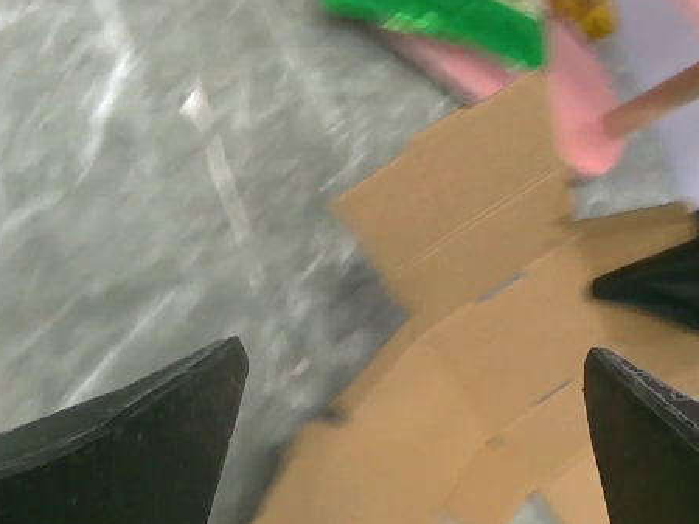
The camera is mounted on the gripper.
How far apart sideways are the gripper tips and the cardboard located at (463, 425), and in what direction in millimeters? Number only. Positive means right. Answer: +22
With 60 millimeters more along my pointing direction, would I still be short of the cardboard located at (463, 425)? Reply YES or NO. Answer: YES
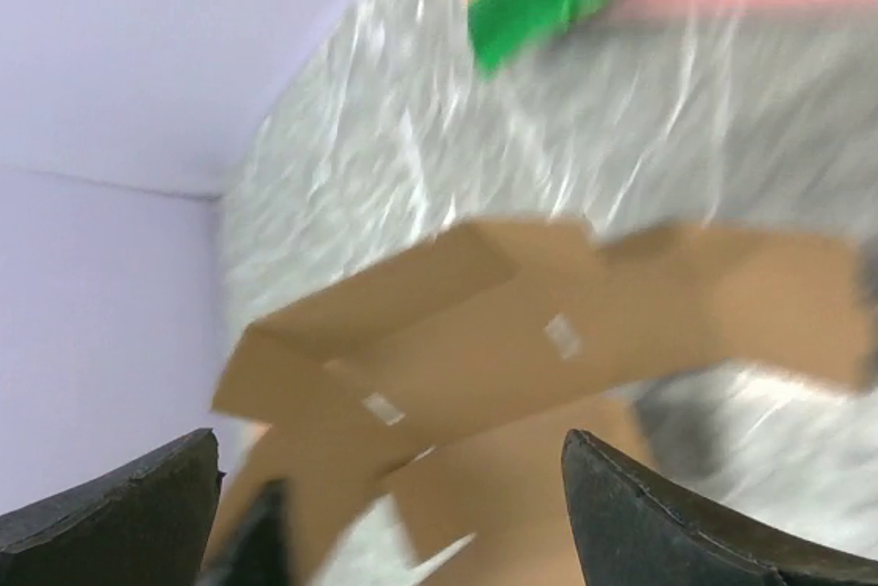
How far apart sideways are the gripper tips and the cardboard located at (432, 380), and in what direction in millimeters? Number only. Use signs: + is right. Answer: +16
With 70 millimeters more along my pointing direction, would I still be short of the cardboard? Reply YES or NO. Answer: YES
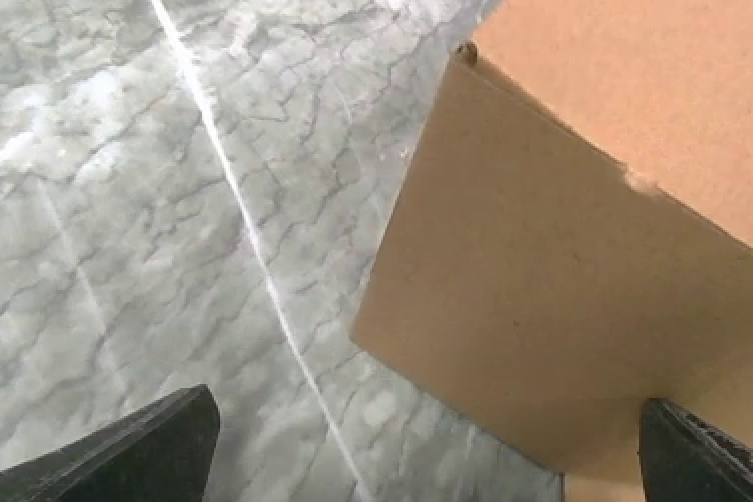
How far apart sideways are the gripper tips and the carton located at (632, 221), and in what direction in millimeters? Number only. Count right as positive. Answer: +32
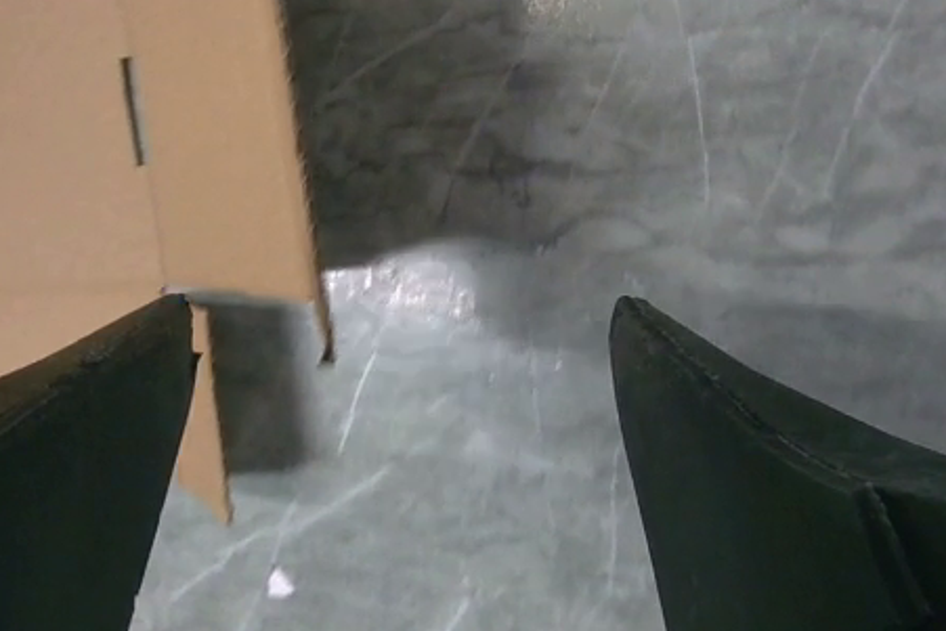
How far apart sideways are the gripper tips and the cardboard located at (28, 131), and in what direction in millimeters? Number only. Use signs: + is right. Answer: -116
